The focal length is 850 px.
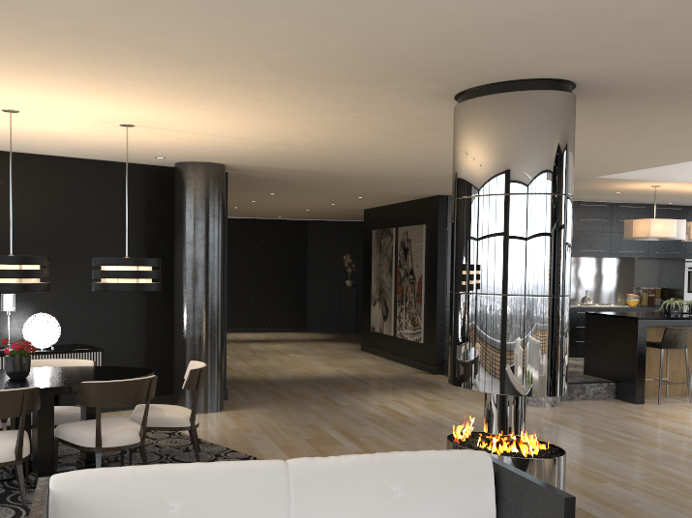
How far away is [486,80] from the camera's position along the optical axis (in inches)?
198

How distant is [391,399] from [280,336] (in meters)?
9.17

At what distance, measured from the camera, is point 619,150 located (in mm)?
7832

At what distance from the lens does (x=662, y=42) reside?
4.13 metres

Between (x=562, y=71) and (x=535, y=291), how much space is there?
4.07ft

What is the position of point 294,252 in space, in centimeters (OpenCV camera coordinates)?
(-124, -14, 2074)

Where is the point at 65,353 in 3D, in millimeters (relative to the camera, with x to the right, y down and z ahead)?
(-2761, 932, 8407)

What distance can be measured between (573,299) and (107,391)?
10030 mm

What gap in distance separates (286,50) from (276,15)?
610 mm

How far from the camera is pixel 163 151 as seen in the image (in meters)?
8.48

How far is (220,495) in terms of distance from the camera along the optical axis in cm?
348

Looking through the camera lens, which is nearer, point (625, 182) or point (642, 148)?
point (642, 148)

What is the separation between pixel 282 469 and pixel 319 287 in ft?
56.5

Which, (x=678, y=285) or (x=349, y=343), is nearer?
(x=678, y=285)

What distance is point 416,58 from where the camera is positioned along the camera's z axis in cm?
454

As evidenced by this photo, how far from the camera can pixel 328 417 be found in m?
9.12

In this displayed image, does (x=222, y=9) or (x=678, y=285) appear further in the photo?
(x=678, y=285)

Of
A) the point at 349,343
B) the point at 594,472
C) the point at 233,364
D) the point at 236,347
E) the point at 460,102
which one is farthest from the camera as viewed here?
the point at 349,343

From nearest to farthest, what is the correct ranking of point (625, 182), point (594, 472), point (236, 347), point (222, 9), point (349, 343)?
point (222, 9) < point (594, 472) < point (625, 182) < point (236, 347) < point (349, 343)

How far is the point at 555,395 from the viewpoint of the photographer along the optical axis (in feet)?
16.2

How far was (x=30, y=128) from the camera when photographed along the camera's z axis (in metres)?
7.15

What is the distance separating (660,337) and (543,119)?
7080 mm

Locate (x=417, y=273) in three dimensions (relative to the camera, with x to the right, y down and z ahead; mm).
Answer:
(1145, 245, 13638)
